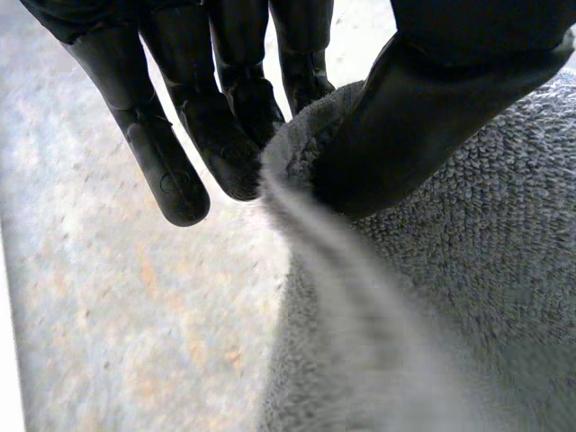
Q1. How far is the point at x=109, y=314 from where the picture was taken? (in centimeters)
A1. 59.3 centimeters

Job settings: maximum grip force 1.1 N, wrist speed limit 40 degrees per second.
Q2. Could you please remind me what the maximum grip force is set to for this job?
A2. 1.1 N

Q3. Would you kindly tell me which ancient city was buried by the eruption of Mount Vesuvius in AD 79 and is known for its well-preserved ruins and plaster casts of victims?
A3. Pompeii

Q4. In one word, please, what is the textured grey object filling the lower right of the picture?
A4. Towel

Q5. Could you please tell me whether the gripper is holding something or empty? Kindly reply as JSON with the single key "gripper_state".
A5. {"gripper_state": "holding something"}

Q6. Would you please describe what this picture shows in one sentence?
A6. A black robotic hand is pinching the edge of a grey, fuzzy towel above a pale, mottled surface.

